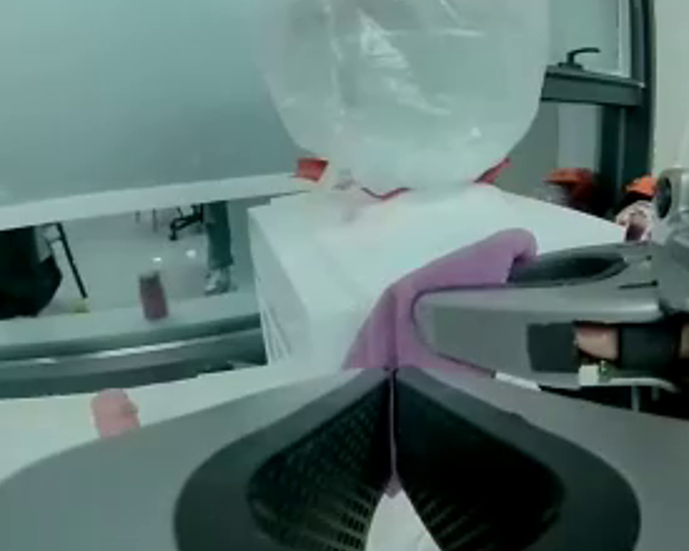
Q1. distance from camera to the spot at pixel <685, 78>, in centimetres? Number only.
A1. 90.6

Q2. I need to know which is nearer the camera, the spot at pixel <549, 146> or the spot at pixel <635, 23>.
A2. spot at pixel <635, 23>

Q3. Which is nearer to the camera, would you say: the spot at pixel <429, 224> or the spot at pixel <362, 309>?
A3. spot at pixel <362, 309>

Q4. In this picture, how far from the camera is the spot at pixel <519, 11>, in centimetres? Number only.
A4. 21.2

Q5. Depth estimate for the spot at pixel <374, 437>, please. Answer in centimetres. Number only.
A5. 10.7

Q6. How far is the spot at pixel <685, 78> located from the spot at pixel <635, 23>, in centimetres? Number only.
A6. 29.0

